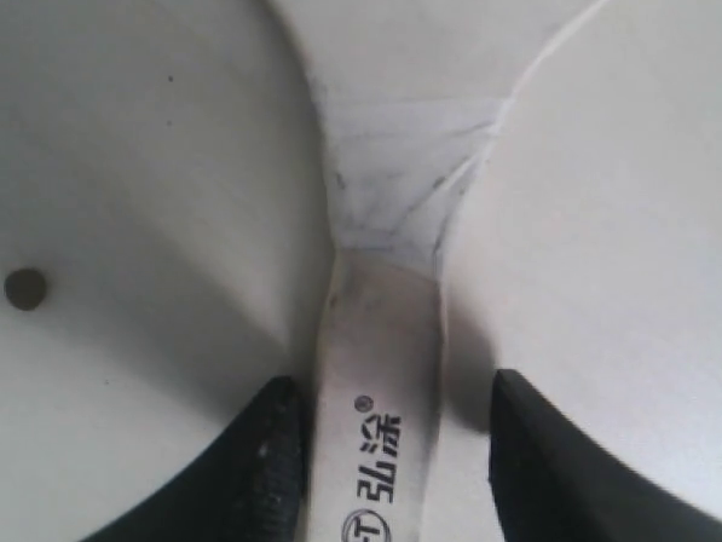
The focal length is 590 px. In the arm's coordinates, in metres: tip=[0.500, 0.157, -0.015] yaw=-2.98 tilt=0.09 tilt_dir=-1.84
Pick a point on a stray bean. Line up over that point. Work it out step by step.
Stray bean: at (26, 289)
Going straight down, the gripper lands at: (392, 419)
Error right in the picture: about -0.070 m
Error up in the picture: about 0.027 m
Picture right, in the arm's axes = (cos(yaw), sin(yaw)) = (cos(-2.98), sin(-2.98)) = (-0.987, -0.161)
Picture up, in the arm's axes = (-sin(yaw), cos(yaw)) = (0.161, -0.987)
Move = error right * picture right + error up * picture up = -0.070 * (-0.987, -0.161) + 0.027 * (0.161, -0.987) = (0.073, -0.015) m
New position = tip + move = (0.500, 0.157) + (0.073, -0.015) = (0.573, 0.142) m
Distance to move = sqrt(0.073^2 + (-0.015)^2) = 0.075 m
Lined up to begin with (within 0.02 m)? 0.075 >= 0.02, so no
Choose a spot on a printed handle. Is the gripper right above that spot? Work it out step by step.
Printed handle: at (381, 397)
Going straight down, the gripper lands at: (392, 419)
Error right in the picture: about -0.003 m
Error up in the picture: about 0.009 m
Picture right, in the arm's axes = (cos(yaw), sin(yaw)) = (cos(-2.98), sin(-2.98)) = (-0.987, -0.161)
Picture up, in the arm's axes = (-sin(yaw), cos(yaw)) = (0.161, -0.987)
Move = error right * picture right + error up * picture up = -0.003 * (-0.987, -0.161) + 0.009 * (0.161, -0.987) = (0.004, -0.008) m
New position = tip + move = (0.500, 0.157) + (0.004, -0.008) = (0.504, 0.149) m
Distance to move = sqrt(0.004^2 + (-0.008)^2) = 0.009 m
Lined up (within 0.02 m)? 0.009 < 0.02, so yes
